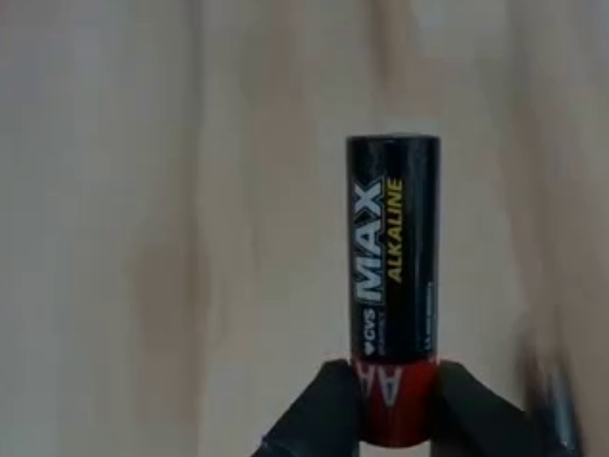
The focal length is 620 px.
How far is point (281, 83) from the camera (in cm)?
23.7
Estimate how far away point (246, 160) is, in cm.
22.3
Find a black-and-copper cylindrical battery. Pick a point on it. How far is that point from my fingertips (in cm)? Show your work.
Where the fingertips would meet: at (386, 390), depth: about 10.9 cm
Black-and-copper cylindrical battery: at (394, 158), depth: about 8.9 cm
Ahead = object depth - fingertip depth = 8.9 - 10.9 = -2.0 cm
Right of the fingertips: about -0.1 cm
Down from the fingertips: about -3.6 cm
Straight-line distance = sqrt(ahead^2 + right^2 + down^2) = sqrt((-2.0)^2 + (-0.1)^2 + (-3.6)^2) = 4.1 cm
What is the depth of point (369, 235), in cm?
9.2
